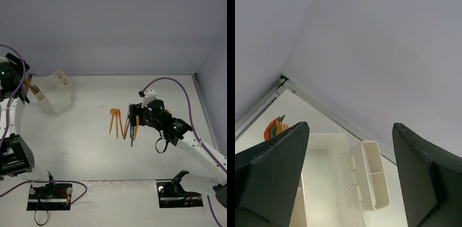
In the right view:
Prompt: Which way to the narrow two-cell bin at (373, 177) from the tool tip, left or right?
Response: Right.

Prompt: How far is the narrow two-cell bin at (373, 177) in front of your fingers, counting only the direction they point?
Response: 64 millimeters.

